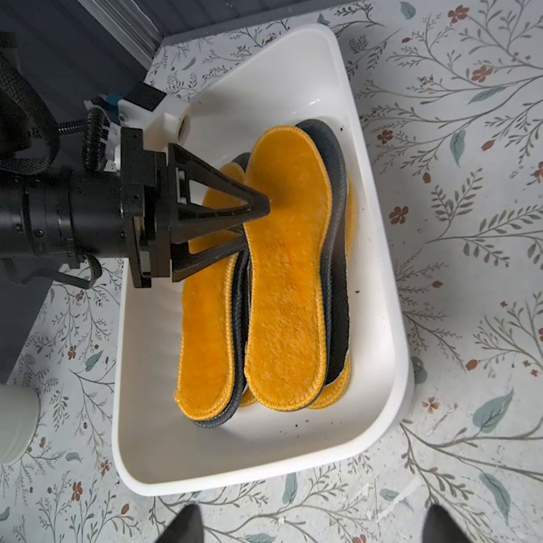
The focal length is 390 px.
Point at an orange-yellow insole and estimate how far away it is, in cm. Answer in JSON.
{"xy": [284, 365], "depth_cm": 28.5}
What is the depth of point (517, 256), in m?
0.275
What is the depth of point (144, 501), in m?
0.371
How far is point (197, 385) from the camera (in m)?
0.323
